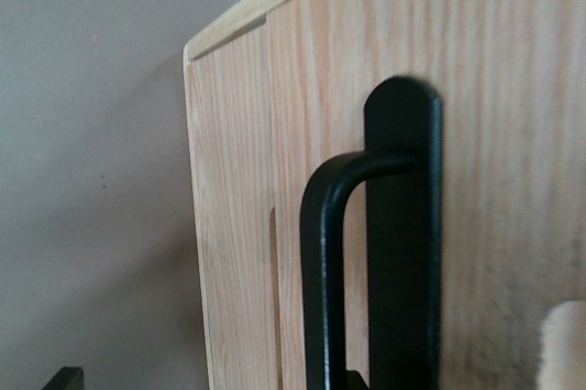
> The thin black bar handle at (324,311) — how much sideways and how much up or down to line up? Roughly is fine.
right 4 centimetres and up 3 centimetres
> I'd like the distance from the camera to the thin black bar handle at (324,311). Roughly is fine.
approximately 12 centimetres
